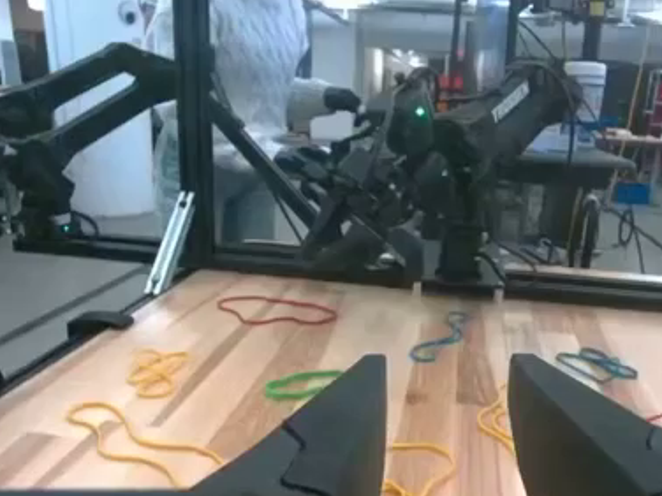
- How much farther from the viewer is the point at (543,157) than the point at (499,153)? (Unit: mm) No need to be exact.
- It's 445 mm deeper.
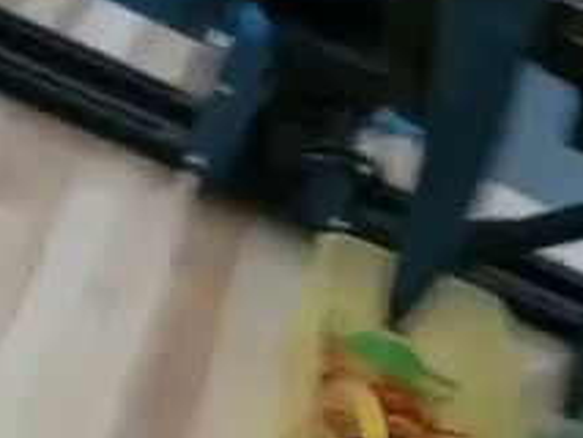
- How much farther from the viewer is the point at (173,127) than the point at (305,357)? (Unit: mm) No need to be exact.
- It's 107 mm deeper.
